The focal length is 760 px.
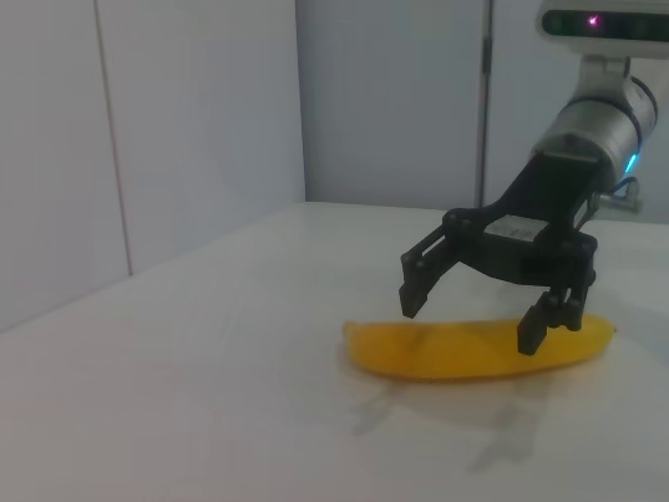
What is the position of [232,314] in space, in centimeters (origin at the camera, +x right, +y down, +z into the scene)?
(-8.4, 5.2, 62.0)

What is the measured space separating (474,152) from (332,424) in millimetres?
566

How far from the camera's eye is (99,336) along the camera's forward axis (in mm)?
585

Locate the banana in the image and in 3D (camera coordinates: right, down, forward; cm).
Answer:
[432, 349], at (6.4, 6.4, 49.1)

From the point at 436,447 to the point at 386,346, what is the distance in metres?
0.097

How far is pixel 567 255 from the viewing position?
41.6cm

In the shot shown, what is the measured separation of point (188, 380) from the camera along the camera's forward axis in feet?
1.657

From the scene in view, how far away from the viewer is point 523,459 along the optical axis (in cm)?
40.2

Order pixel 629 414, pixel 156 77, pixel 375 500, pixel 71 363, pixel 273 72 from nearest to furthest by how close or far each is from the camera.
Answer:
1. pixel 375 500
2. pixel 629 414
3. pixel 71 363
4. pixel 156 77
5. pixel 273 72

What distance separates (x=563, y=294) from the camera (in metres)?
0.419

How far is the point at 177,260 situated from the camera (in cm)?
77.6

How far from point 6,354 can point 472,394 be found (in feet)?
1.110

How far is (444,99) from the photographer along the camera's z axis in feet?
3.051

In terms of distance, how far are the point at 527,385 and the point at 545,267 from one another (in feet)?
0.317

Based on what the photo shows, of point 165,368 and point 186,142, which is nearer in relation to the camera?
point 165,368

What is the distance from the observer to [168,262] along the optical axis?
771 mm

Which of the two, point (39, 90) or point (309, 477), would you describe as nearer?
point (309, 477)

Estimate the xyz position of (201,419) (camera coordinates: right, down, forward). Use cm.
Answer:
(-8.0, 10.1, 45.4)
